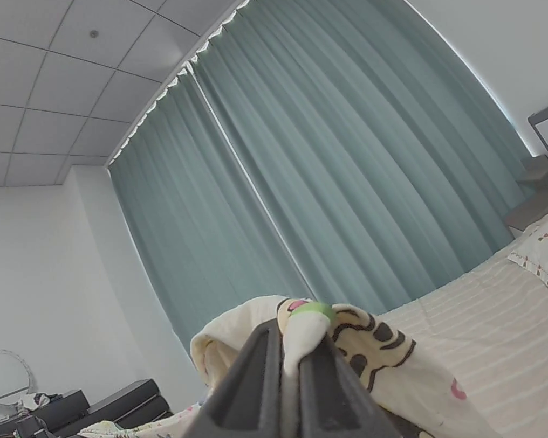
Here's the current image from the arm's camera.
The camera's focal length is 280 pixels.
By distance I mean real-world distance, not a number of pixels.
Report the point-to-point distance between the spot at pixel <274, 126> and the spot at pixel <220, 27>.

Roughly 1.10 meters.

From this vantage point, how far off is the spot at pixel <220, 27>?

Depth: 2.05 meters.

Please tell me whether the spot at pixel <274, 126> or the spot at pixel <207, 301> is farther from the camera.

The spot at pixel <207, 301> is the more distant one.

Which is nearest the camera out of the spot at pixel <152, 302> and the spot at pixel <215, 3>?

Looks like the spot at pixel <215, 3>.

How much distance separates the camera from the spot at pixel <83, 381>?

Maybe 2.14 meters.

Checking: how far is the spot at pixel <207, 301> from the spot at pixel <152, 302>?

Best guess: 0.74 meters.

